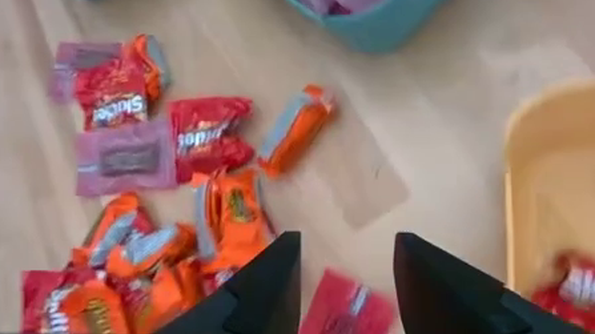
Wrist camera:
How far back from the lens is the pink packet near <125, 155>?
About 38.2 centimetres

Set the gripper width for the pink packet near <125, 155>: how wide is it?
About 5.9 centimetres

